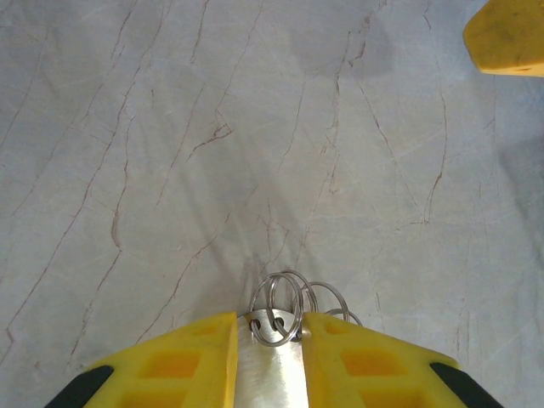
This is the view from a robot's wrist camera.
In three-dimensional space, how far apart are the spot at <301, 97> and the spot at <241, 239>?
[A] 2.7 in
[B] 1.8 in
[A]
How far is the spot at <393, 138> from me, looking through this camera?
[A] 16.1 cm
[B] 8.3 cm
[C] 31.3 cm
[A]
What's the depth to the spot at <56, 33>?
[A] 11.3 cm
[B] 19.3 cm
[A]
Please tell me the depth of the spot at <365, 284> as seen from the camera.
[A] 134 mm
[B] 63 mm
[A]
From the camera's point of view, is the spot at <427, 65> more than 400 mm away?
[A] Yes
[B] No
[B]
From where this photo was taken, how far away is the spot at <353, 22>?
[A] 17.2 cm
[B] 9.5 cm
[A]
